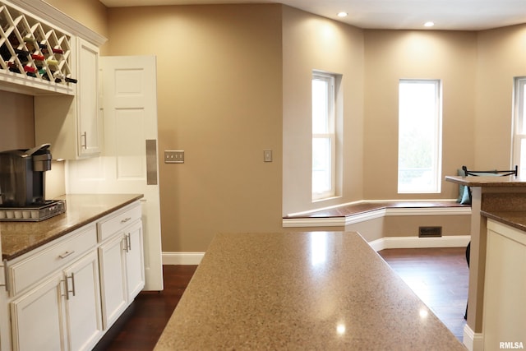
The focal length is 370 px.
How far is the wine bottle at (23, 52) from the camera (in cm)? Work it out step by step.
Opposite edges: (15, 52), (30, 52)
Actual size ≈ 8.1 cm
Size in the image = 30 - 15 = 15 px
Distance from the camera = focal length · actual size / size in the image = 370 · 8.1 / 15 = 199.8 cm
